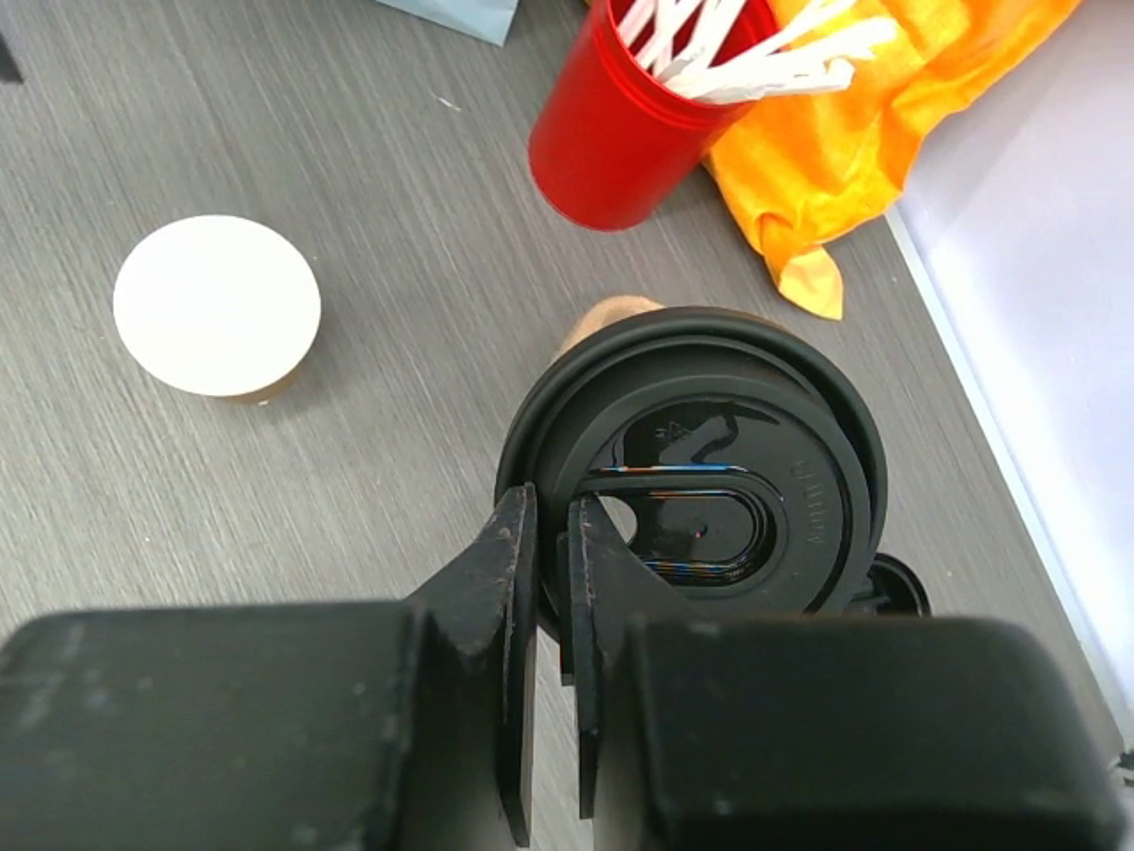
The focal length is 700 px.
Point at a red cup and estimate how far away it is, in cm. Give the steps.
Location: (615, 140)
Endpoints: (560, 75), (679, 181)
Apparent span = sqrt((679 - 560)^2 + (181 - 75)^2) = 159 px
True span: about 9.8 cm
Distance from the camera = focal length * true span / apparent span = 700 * 9.8 / 159 = 43.1 cm
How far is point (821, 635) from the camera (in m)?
0.03
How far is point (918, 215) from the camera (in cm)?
59.6
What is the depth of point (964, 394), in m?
0.58
